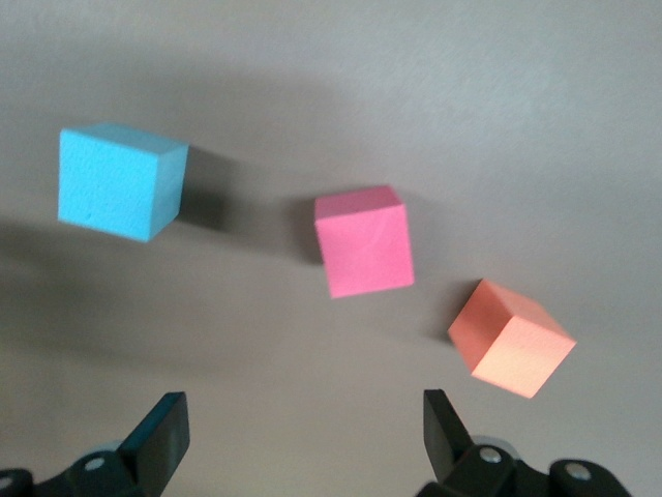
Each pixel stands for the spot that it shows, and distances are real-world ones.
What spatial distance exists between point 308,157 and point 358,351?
18.3 centimetres

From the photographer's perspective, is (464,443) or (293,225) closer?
(464,443)

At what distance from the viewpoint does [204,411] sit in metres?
0.397

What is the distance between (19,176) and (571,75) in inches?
16.45

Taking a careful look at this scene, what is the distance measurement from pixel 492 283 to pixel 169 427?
28.9 cm

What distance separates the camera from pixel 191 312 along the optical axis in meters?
0.353

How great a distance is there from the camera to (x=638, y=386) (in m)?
0.395

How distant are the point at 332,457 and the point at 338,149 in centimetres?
32.0

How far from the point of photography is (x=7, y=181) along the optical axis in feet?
1.002

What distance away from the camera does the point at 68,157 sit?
0.786ft

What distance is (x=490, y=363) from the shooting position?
0.305 meters

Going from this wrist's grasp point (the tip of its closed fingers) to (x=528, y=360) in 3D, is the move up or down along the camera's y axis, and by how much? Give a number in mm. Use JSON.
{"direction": "down", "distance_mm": 25}

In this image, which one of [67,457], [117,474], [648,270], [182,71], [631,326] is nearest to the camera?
[117,474]

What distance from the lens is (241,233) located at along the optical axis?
1.069 feet

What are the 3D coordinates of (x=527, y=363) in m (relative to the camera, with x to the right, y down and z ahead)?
(0.149, 0.087, 0.306)

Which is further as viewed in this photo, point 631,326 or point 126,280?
point 631,326

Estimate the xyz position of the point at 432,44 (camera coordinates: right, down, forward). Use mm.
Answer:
(69, -142, 275)

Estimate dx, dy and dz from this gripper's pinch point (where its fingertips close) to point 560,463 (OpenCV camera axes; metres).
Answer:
(0.068, -0.006, -0.064)

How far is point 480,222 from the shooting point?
1.068ft

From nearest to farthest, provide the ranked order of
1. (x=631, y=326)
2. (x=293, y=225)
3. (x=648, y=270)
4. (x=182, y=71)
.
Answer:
(x=182, y=71) < (x=293, y=225) < (x=648, y=270) < (x=631, y=326)

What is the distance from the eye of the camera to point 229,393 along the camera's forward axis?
0.389 meters

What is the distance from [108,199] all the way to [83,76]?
0.101 m

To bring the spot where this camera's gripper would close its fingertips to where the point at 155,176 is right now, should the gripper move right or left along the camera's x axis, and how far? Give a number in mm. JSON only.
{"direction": "left", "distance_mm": 99}

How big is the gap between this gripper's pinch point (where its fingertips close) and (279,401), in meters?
0.249

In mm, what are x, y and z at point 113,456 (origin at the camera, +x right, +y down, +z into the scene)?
(-59, 55, 106)

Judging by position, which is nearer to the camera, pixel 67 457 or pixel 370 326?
pixel 370 326

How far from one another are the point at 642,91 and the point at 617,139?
35mm
